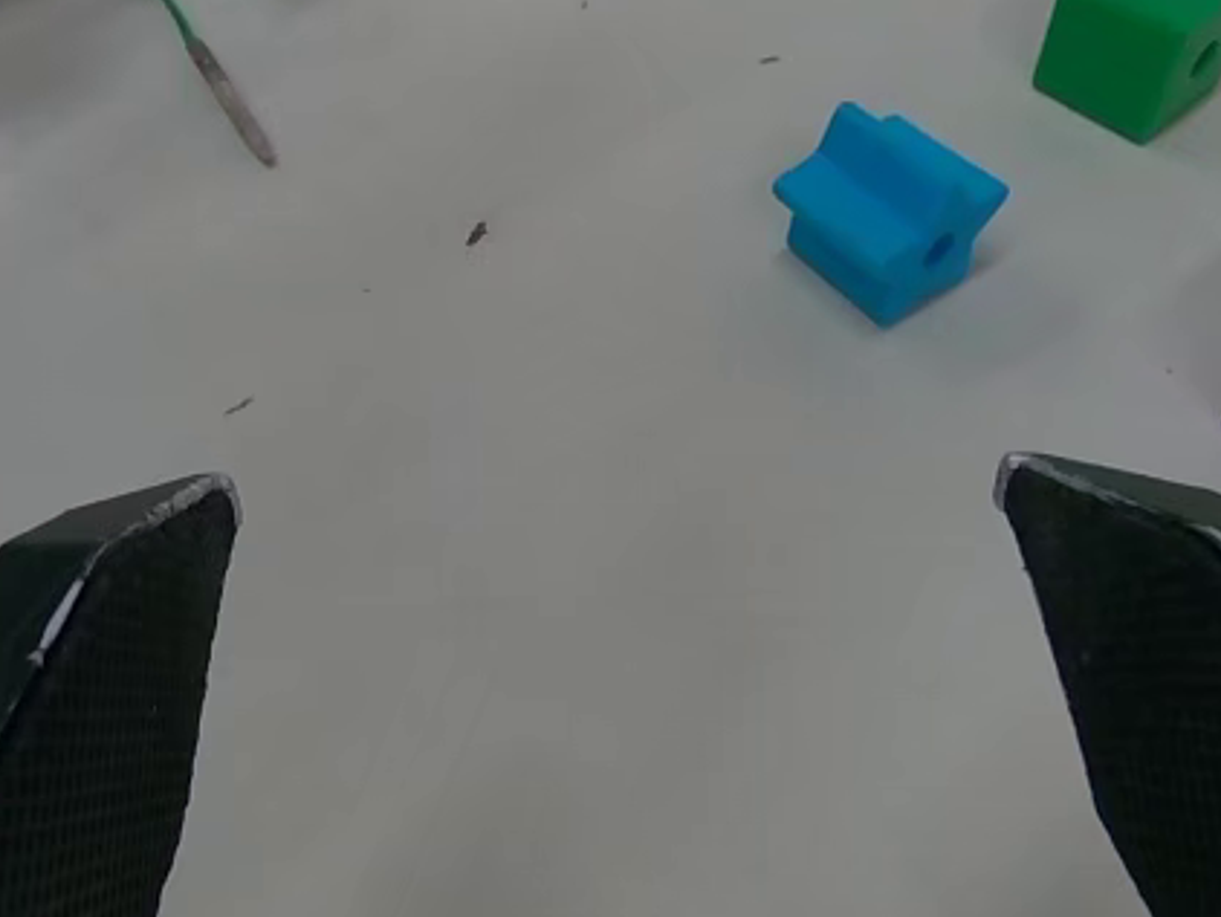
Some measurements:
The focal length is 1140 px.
- will need to grip the blue block @ <895, 209>, how wide is it
Roughly is fine.
- 4 cm.
- Please tell me the depth of the blue block @ <895, 209> as seen from the camera. Roughly is fine.
- 20 cm.
- what depth is the green block @ <1153, 15> at
Roughly is fine.
- 22 cm.
